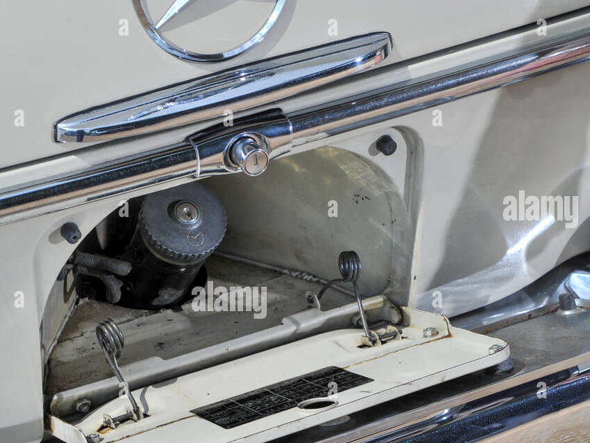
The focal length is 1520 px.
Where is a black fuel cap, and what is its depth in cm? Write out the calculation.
Pixel: (182, 224)
Opposite edges: (138, 226), (226, 221)
Size in the image = sqrt((226 - 138)^2 + (226 - 221)^2) = 88 px
True size ≈ 7.3 cm
Distance from the camera = focal length * true size / size in the image = 1520 * 7.3 / 88 = 126.1 cm
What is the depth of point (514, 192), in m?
1.29
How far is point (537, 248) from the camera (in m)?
1.34
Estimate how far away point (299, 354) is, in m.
1.26
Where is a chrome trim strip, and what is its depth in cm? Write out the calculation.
Pixel: (225, 93)
Opposite edges: (53, 136), (388, 46)
Size in the image = sqrt((388 - 53)^2 + (136 - 46)^2) = 347 px
True size ≈ 25.4 cm
Distance from the camera = focal length * true size / size in the image = 1520 * 25.4 / 347 = 111.3 cm
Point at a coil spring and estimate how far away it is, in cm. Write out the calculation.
Pixel: (112, 354)
Opposite edges: (103, 320), (137, 420)
Size in the image = sqrt((137 - 103)^2 + (420 - 320)^2) = 106 px
True size ≈ 8.4 cm
Distance from the camera = focal length * true size / size in the image = 1520 * 8.4 / 106 = 120.5 cm
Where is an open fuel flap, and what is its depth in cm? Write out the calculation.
Pixel: (273, 393)
Opposite edges: (63, 439), (501, 342)
Size in the image = sqrt((501 - 63)^2 + (439 - 342)^2) = 449 px
True size ≈ 35.3 cm
Distance from the camera = focal length * true size / size in the image = 1520 * 35.3 / 449 = 119.5 cm
